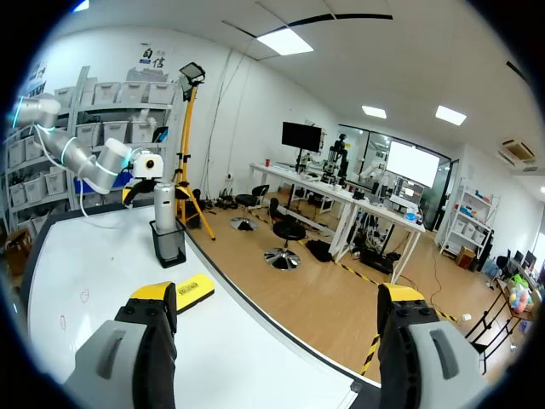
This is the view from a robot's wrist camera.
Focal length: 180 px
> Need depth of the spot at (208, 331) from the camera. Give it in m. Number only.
0.25
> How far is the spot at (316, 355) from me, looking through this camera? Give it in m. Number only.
0.24
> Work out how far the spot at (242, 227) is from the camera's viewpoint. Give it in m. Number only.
2.26
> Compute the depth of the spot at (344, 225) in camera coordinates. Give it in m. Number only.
1.87
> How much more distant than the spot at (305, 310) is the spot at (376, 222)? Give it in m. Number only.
1.49
